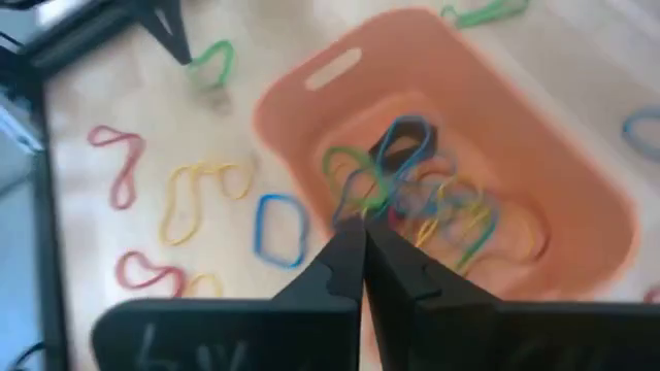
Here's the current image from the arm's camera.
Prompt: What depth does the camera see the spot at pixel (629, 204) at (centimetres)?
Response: 15.2

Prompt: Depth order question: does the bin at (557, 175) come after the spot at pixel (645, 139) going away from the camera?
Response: no

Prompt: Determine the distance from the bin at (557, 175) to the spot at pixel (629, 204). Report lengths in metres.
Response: 0.041

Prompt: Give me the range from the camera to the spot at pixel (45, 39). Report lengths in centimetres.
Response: 44.5

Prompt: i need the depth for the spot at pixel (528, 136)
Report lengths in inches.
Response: 7.7

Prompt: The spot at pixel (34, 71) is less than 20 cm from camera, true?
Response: no

